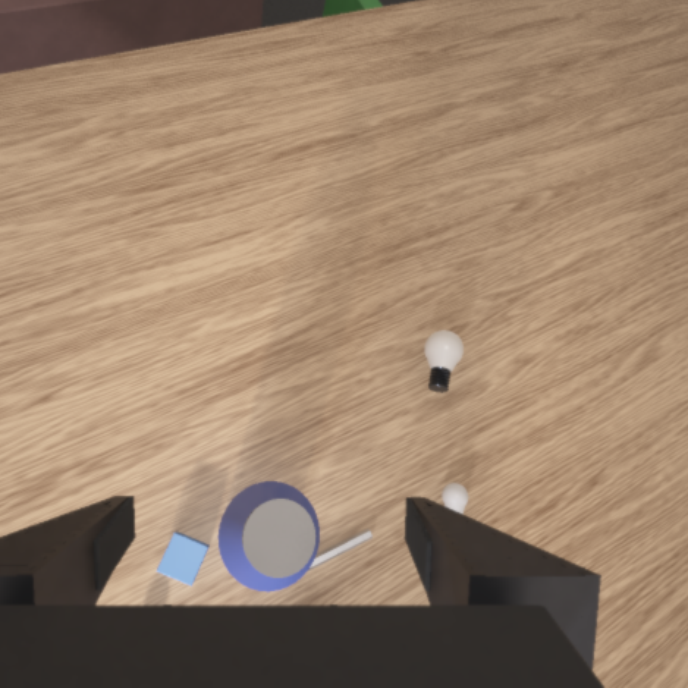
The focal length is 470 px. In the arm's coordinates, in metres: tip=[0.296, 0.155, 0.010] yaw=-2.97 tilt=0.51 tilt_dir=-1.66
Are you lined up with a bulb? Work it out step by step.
Bulb: pixel (455, 496)
Spot straight below the gripper: (262, 517)
Error right in the image ~ 0.155 m
Error up in the image ~ 0.016 m
Image right, in the arm's axes = (cos(yaw), sin(yaw)) = (cos(-2.97), sin(-2.97)) = (-0.985, -0.171)
Image up, in the arm's axes = (-sin(yaw), cos(yaw)) = (0.171, -0.985)
Move = error right * image right + error up * image up = 0.155 * (-0.985, -0.171) + 0.016 * (0.171, -0.985) = (-0.150, -0.042) m
Goal = tip + move = (0.296, 0.155) + (-0.150, -0.042) = (0.146, 0.113) m
Distance to move = sqrt((-0.150)**2 + (-0.042)**2) = 0.156 m
Lined up (within 0.02 m)? 0.156 >= 0.02, so no
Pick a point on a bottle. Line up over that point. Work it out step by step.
Bottle: pixel (269, 536)
Spot straight below the gripper: (262, 517)
Error right in the image ~ 0.004 m
Error up in the image ~ -0.008 m
Image right, in the arm's axes = (cos(yaw), sin(yaw)) = (cos(-2.97), sin(-2.97)) = (-0.985, -0.171)
Image up, in the arm's axes = (-sin(yaw), cos(yaw)) = (0.171, -0.985)
Move = error right * image right + error up * image up = 0.004 * (-0.985, -0.171) + (-0.008) * (0.171, -0.985) = (-0.005, 0.007) m
Goal = tip + move = (0.296, 0.155) + (-0.005, 0.007) = (0.291, 0.162) m
Distance to move = sqrt((-0.005)**2 + 0.007**2) = 0.009 m
Lined up before the move (within 0.02 m)? 0.009 < 0.02, so yes
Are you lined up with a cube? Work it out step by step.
Cube: pixel (184, 558)
Spot straight below the gripper: (262, 517)
Error right in the image ~ -0.040 m
Error up in the image ~ -0.025 m
Image right, in the arm's axes = (cos(yaw), sin(yaw)) = (cos(-2.97), sin(-2.97)) = (-0.985, -0.171)
Image up, in the arm's axes = (-sin(yaw), cos(yaw)) = (0.171, -0.985)
Move = error right * image right + error up * image up = -0.040 * (-0.985, -0.171) + (-0.025) * (0.171, -0.985) = (0.035, 0.031) m
Goal = tip + move = (0.296, 0.155) + (0.035, 0.031) = (0.331, 0.186) m
Distance to move = sqrt(0.035**2 + 0.031**2) = 0.047 m
Lined up (within 0.02 m)? 0.047 >= 0.02, so no
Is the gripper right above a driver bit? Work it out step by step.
Driver bit: pixel (341, 547)
Spot straight below the gripper: (262, 517)
Error right in the image ~ 0.069 m
Error up in the image ~ -0.019 m
Image right, in the arm's axes = (cos(yaw), sin(yaw)) = (cos(-2.97), sin(-2.97)) = (-0.985, -0.171)
Image up, in the arm's axes = (-sin(yaw), cos(yaw)) = (0.171, -0.985)
Move = error right * image right + error up * image up = 0.069 * (-0.985, -0.171) + (-0.019) * (0.171, -0.985) = (-0.071, 0.007) m
Goal = tip + move = (0.296, 0.155) + (-0.071, 0.007) = (0.225, 0.162) m
Distance to move = sqrt((-0.071)**2 + 0.007**2) = 0.071 m
Lined up (within 0.02 m)? 0.071 >= 0.02, so no
